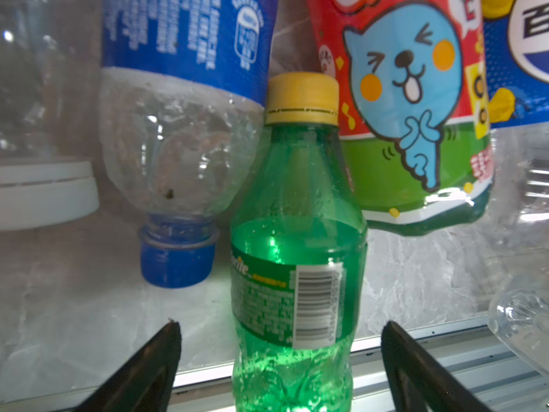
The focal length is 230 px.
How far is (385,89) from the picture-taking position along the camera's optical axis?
0.277 feet

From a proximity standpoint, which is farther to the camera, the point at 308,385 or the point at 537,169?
the point at 537,169

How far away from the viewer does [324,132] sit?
9.4cm

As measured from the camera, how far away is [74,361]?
0.132 meters

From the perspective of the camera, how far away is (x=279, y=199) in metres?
0.088

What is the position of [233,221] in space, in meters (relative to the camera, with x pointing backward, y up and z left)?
(-0.098, -0.006, 0.017)

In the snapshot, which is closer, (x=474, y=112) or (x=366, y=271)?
(x=474, y=112)

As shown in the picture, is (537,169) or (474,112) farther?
(537,169)

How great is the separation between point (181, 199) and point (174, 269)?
0.030m

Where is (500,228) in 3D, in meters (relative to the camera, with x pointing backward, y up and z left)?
(-0.182, -0.017, -0.181)

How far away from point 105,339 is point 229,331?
2.61 inches

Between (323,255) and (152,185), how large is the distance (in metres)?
0.060

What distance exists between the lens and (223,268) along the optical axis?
0.459ft

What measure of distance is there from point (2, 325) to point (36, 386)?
0.122ft

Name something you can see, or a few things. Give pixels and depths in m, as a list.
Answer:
- blue-label bottle (179, 105): 0.070 m
- red cartoon-label bottle (409, 105): 0.083 m
- yellow cap (302, 98): 0.087 m

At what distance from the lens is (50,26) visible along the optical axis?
0.335 feet

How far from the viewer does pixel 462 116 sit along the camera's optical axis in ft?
0.269

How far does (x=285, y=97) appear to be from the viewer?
88 mm
